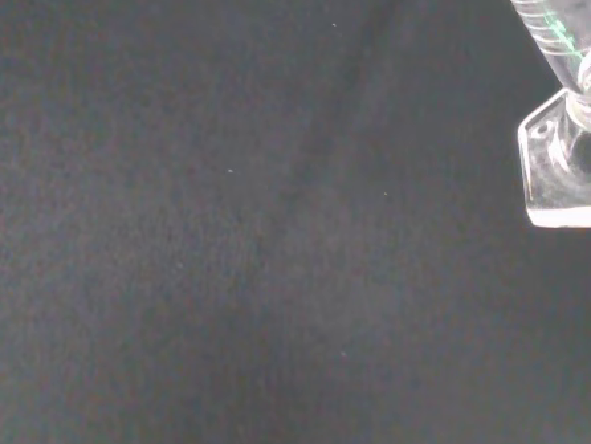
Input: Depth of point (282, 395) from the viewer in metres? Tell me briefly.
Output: In camera coordinates, point (282, 395) has a depth of 0.363 m.
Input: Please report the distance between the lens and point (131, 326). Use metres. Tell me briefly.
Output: Point (131, 326) is at a depth of 0.323 m.
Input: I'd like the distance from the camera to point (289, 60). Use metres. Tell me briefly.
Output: From the lens, point (289, 60) is about 0.308 m away.
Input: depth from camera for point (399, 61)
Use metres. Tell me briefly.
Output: The z-distance from the camera to point (399, 61) is 0.326 m.
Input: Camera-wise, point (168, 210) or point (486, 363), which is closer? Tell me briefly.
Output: Between point (168, 210) and point (486, 363), the one closer to the camera is point (168, 210).
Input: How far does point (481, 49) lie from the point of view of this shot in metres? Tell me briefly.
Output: Looking through the camera, point (481, 49) is about 0.339 m away.
